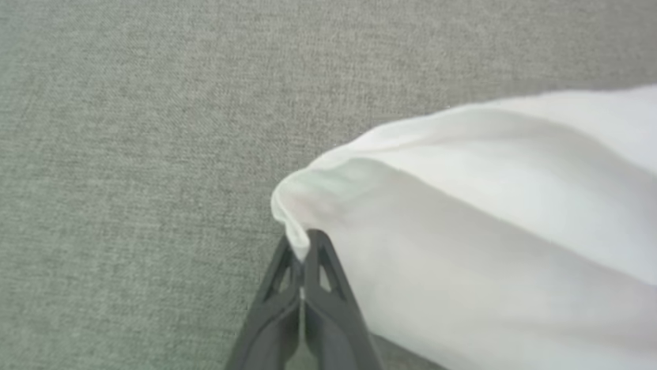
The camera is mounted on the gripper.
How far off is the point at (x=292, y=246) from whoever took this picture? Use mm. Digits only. 96
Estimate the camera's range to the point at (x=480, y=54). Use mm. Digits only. 151
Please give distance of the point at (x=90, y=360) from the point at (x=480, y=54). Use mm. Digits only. 162
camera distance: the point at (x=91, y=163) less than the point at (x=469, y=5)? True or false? true
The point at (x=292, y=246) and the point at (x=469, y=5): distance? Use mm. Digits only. 129
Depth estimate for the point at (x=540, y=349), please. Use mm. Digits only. 102
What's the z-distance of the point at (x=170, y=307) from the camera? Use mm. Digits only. 99
